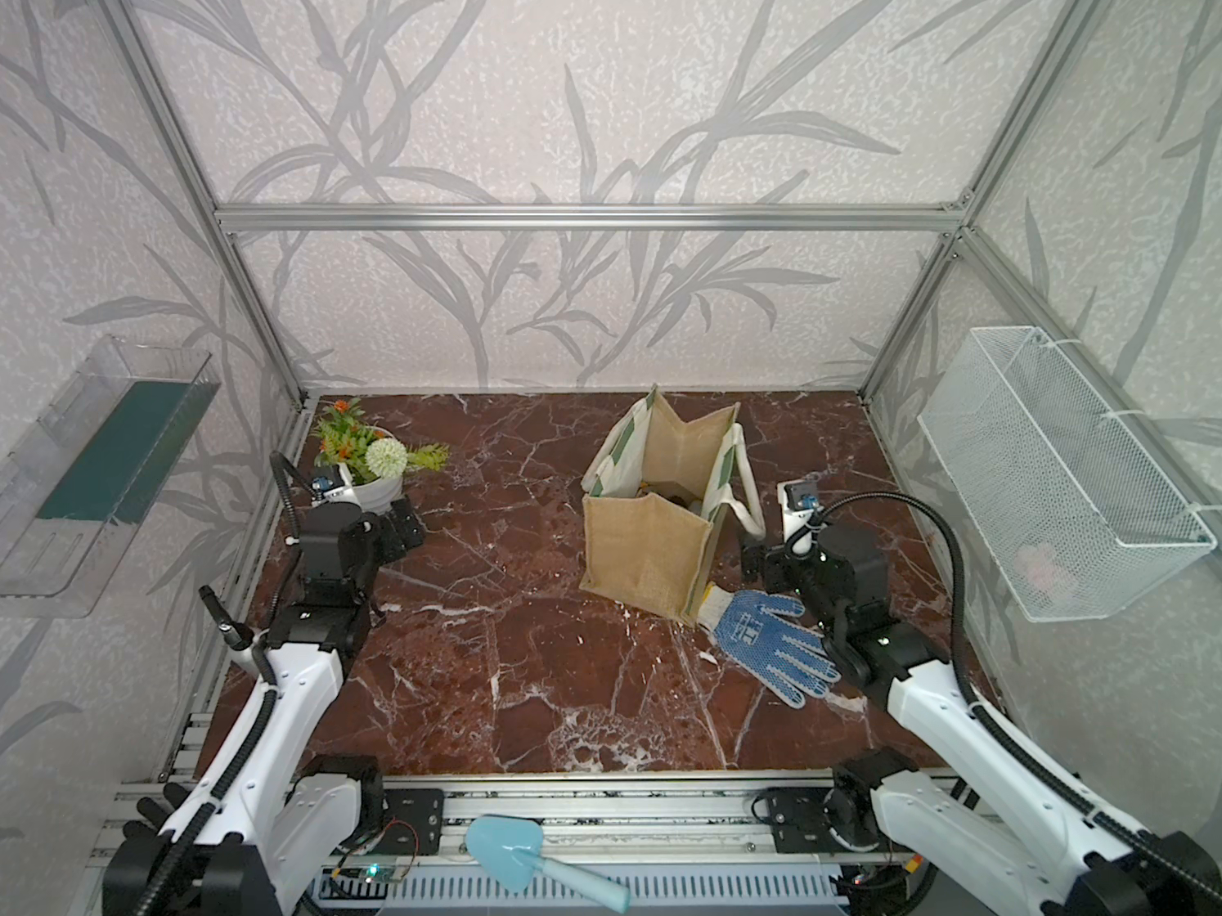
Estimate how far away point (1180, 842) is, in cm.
40.9
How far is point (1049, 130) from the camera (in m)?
0.826
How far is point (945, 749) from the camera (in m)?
0.525
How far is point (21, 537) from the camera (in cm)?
64.0
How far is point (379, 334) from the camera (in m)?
1.166
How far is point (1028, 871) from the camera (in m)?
0.492
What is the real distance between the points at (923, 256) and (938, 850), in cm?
89.4
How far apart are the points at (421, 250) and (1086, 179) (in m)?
0.947
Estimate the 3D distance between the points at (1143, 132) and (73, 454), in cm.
130.4
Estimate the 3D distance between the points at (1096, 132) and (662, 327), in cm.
64.9
